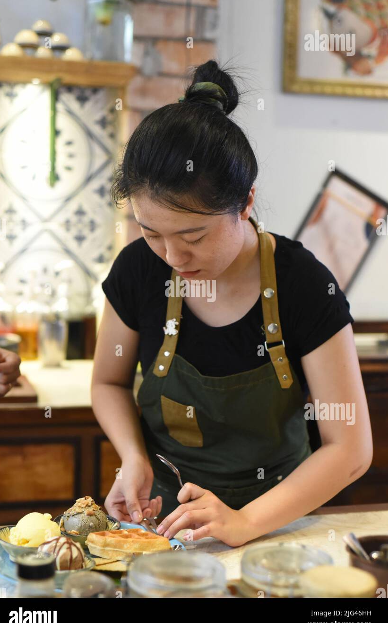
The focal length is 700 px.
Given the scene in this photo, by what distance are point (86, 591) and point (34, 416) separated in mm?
1707

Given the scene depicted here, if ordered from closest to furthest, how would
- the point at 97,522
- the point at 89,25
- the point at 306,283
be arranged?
the point at 97,522, the point at 306,283, the point at 89,25

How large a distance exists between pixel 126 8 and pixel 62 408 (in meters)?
1.63

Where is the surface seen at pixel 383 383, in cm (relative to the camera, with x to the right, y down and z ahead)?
(79, 30, 292)

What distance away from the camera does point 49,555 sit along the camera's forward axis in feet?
3.42

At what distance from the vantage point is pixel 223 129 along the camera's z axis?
1.42 metres

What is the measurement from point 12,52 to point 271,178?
126 cm

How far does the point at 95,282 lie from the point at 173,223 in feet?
6.12

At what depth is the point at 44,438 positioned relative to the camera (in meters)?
2.48

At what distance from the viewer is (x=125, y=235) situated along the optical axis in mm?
2954

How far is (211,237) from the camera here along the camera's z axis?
141cm

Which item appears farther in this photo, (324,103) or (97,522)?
(324,103)

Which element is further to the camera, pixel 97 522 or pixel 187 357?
pixel 187 357

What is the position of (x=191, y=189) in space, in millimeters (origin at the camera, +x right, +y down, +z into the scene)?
(-5, -239, 1362)

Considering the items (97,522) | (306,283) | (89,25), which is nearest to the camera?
(97,522)

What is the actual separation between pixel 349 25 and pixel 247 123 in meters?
0.68

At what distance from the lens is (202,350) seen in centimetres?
169

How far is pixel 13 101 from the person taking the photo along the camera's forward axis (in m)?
3.02

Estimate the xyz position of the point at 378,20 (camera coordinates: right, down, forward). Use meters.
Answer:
(0.87, -1.37, 3.29)

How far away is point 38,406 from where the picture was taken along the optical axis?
244 centimetres

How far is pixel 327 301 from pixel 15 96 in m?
2.01

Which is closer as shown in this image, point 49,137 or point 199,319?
point 199,319

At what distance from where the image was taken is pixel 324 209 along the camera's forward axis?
3.33m
